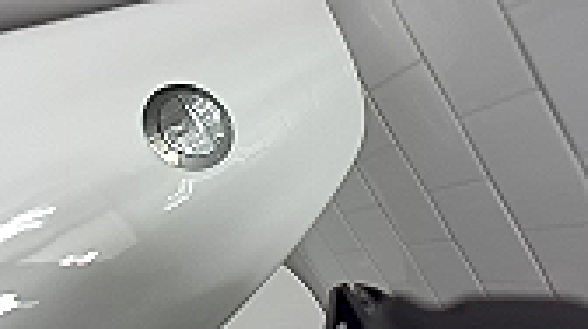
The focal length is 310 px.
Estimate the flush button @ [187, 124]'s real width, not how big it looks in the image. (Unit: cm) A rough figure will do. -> 6 cm
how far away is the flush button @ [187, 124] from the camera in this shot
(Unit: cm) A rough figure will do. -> 20 cm
